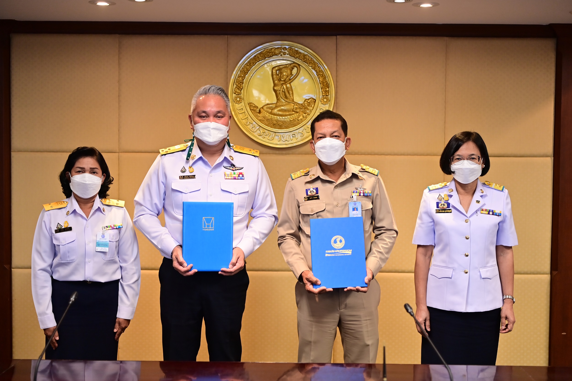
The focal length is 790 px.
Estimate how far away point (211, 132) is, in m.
3.46
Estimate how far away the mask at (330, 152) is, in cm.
350.0
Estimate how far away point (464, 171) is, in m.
3.42
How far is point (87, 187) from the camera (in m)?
3.46
